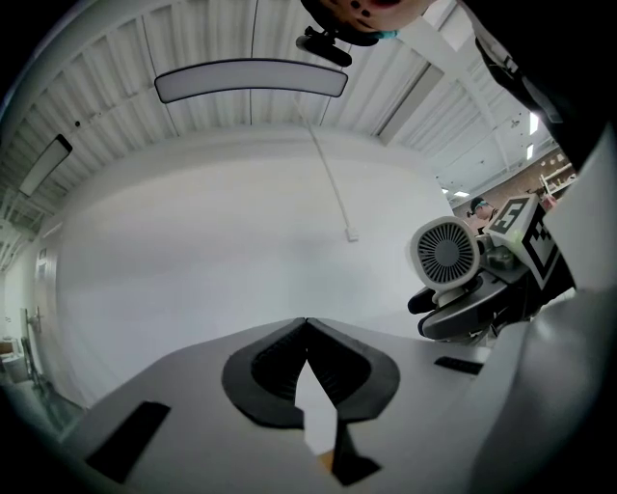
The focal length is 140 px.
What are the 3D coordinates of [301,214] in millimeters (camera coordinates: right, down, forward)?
(-38, -184, 832)

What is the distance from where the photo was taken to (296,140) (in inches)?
39.98

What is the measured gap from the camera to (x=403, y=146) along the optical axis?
147.4 centimetres

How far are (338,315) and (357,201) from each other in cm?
73.7

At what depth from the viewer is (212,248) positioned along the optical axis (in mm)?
677

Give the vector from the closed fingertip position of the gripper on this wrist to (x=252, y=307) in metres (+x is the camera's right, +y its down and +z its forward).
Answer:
(-0.277, 0.241, 0.537)

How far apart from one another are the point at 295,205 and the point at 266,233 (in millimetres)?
246

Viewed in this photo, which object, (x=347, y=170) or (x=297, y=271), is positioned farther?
(x=347, y=170)

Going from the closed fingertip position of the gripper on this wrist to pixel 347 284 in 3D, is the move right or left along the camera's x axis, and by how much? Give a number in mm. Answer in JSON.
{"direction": "right", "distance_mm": 211}

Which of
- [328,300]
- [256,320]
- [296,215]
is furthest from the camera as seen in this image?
[296,215]

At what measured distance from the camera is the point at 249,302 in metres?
0.650

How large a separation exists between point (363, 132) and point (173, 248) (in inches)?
77.26

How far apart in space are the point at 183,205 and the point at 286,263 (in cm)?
71.5

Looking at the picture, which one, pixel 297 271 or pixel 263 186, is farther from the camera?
pixel 263 186

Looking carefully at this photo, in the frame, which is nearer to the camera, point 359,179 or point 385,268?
point 385,268

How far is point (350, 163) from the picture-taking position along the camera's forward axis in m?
1.059

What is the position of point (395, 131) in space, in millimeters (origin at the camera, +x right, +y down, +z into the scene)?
(934, -1220, 1167)

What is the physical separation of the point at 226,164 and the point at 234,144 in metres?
0.222

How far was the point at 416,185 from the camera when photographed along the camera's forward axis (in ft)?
4.010

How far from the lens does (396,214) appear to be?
3.313 feet

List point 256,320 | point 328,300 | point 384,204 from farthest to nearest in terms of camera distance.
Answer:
point 384,204, point 328,300, point 256,320

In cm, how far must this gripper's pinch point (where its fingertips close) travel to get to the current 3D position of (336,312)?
69.3

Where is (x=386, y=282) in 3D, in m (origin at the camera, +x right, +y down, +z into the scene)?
(0.487, 0.224, 0.828)

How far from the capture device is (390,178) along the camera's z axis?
113.1 centimetres

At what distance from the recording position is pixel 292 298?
69.8 centimetres

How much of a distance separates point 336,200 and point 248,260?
65.4cm

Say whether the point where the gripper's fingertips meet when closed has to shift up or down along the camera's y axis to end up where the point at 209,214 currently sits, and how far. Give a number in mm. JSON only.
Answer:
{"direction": "up", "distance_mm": 231}
